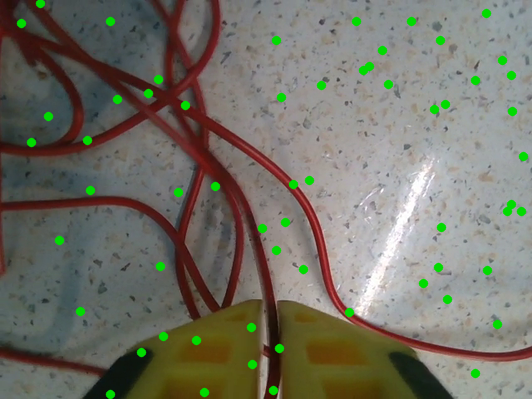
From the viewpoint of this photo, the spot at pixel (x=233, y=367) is 6 centimetres away.
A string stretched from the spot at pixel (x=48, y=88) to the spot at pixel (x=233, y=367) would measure 11 centimetres.
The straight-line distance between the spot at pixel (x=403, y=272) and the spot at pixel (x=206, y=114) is 10 centimetres.
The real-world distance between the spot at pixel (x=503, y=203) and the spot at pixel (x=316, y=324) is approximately 10 centimetres.
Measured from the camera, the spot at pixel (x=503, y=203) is 13 centimetres away.
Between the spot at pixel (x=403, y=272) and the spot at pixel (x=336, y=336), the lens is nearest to the spot at pixel (x=336, y=336).
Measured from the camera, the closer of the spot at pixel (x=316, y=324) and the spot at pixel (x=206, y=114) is the spot at pixel (x=316, y=324).
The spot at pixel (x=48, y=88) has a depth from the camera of 11 centimetres.
